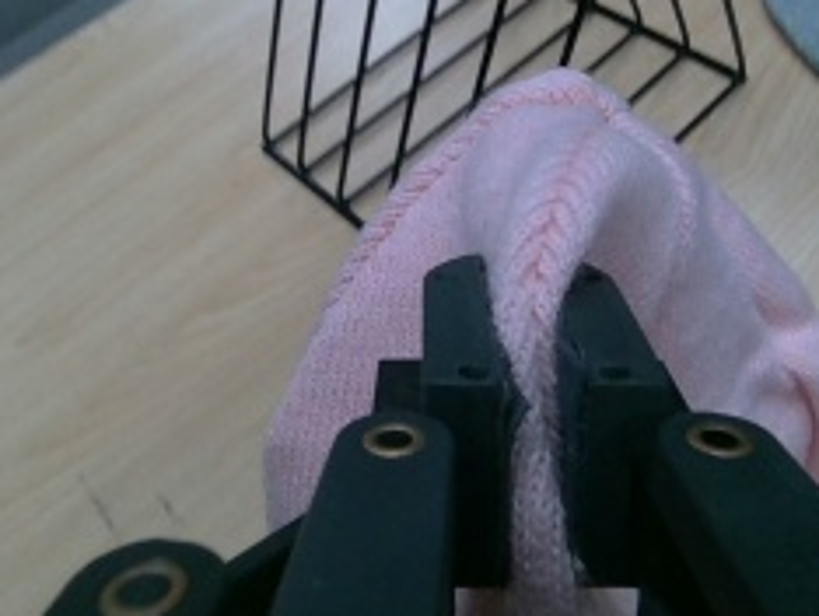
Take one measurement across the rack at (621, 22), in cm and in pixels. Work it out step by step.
Actual span ~ 25.8 cm
Edge pixels: (271, 42), (736, 42)
Apparent span = 736 - 271 = 465 px
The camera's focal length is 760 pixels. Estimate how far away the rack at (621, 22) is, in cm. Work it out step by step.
Distance from the camera = focal length * actual span / apparent span = 760 * 25.8 / 465 = 42.2 cm
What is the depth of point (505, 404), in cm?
8.3
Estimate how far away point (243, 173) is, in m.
0.39
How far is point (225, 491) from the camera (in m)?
0.29
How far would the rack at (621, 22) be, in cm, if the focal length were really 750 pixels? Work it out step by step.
Distance from the camera = focal length * actual span / apparent span = 750 * 25.8 / 465 = 41.6 cm
